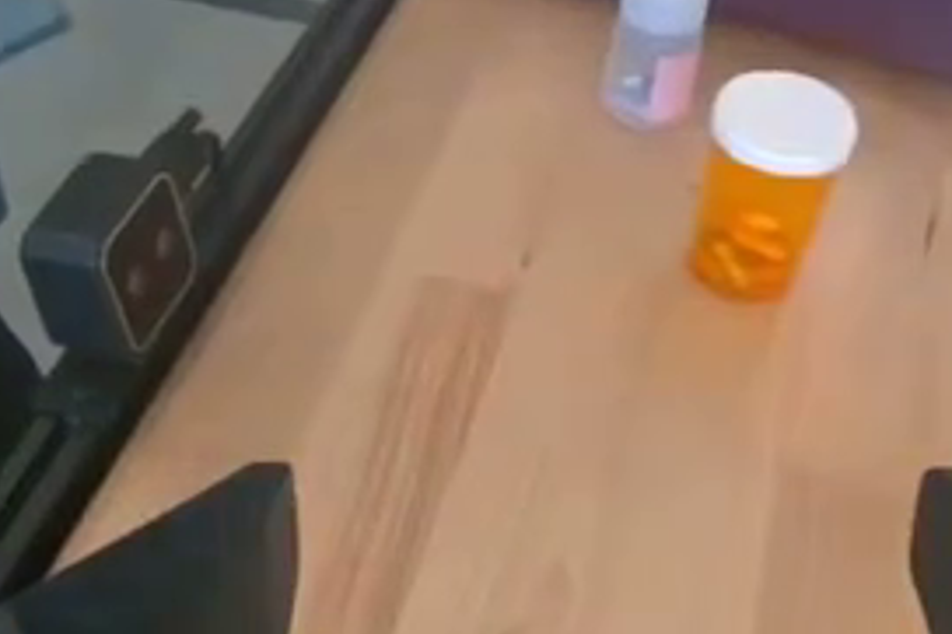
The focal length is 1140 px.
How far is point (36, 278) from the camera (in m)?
0.315
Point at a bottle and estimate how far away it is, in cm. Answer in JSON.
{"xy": [764, 180], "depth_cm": 34.8}
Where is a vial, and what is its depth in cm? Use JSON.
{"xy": [656, 40], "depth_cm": 41.6}
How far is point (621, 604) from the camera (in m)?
0.312
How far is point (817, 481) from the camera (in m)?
0.343
